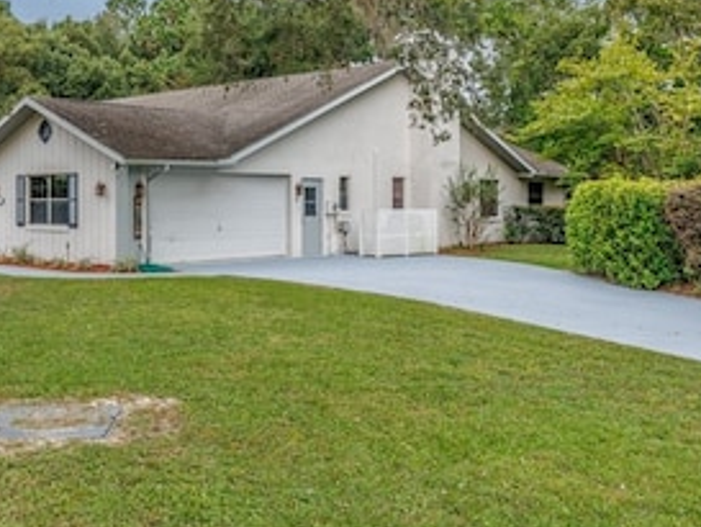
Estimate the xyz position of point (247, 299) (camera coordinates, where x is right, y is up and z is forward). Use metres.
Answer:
(-1.41, -0.46, 10.39)

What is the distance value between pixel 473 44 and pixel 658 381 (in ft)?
15.9

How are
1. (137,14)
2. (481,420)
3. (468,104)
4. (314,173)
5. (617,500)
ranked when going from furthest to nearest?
(137,14)
(314,173)
(468,104)
(481,420)
(617,500)

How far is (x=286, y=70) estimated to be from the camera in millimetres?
11520

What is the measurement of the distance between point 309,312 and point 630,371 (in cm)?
358

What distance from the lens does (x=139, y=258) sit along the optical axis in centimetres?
1518

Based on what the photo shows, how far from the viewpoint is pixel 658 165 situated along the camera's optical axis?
80.3ft

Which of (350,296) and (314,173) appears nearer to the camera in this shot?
(350,296)

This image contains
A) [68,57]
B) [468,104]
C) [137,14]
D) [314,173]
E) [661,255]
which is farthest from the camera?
[137,14]

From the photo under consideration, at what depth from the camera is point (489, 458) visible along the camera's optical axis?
189 inches

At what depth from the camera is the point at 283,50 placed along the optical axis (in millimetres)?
11020

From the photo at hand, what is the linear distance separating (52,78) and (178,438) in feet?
86.3

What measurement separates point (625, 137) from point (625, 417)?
63.8 feet

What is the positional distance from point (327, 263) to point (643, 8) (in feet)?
55.7

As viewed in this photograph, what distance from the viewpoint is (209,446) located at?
468 cm

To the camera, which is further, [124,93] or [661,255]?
[124,93]

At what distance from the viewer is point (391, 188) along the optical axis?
66.2ft

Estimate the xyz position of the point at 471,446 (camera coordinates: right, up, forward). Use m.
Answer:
(0.66, -1.05, 5.00)

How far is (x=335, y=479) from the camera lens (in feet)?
14.2

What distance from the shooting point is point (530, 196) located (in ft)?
79.6

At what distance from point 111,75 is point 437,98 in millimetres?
21975

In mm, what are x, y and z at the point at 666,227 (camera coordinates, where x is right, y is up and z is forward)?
(4611, 630, 13051)

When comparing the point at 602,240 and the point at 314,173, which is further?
the point at 314,173
